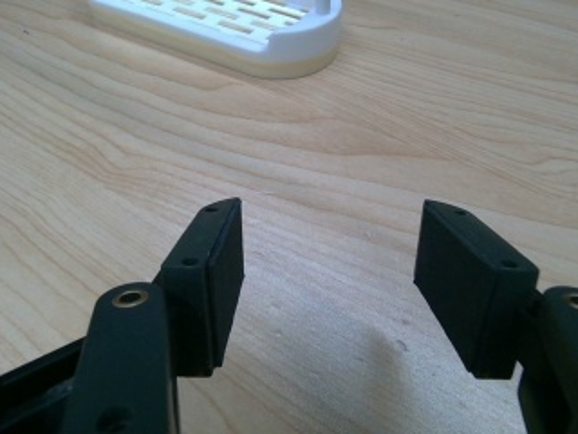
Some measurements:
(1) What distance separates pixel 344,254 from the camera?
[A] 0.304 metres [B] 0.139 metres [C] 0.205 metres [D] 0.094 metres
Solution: B
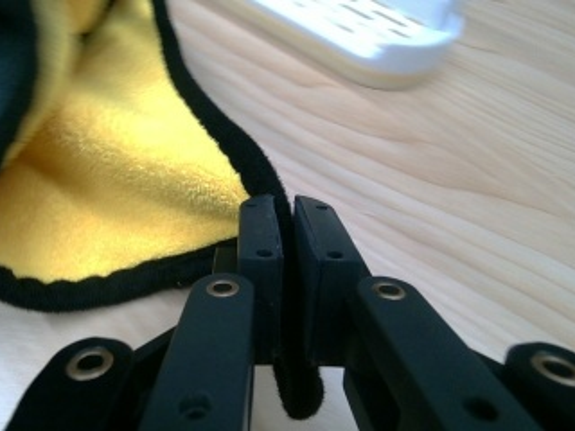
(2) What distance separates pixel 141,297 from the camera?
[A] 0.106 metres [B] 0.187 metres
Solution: A
